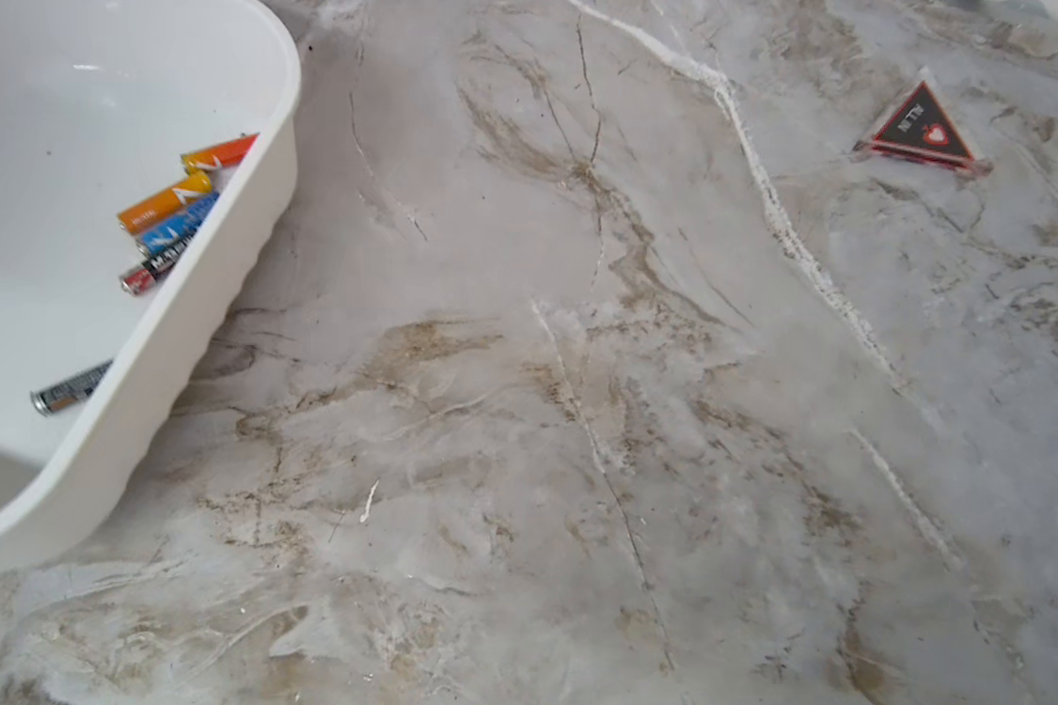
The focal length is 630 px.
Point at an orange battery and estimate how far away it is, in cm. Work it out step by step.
Location: (166, 202)
Edges: (123, 226), (209, 179)
Span in the image = √((209 − 123)² + (226 − 179)²) = 98 px
Real span ≈ 4.5 cm
Distance = focal length × real span / span in the image = 630 × 4.5 / 98 = 28.9 cm
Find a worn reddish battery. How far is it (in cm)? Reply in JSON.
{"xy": [129, 281], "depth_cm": 29.8}
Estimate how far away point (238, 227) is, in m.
0.255
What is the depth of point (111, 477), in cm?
23.7
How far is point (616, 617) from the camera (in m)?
0.262
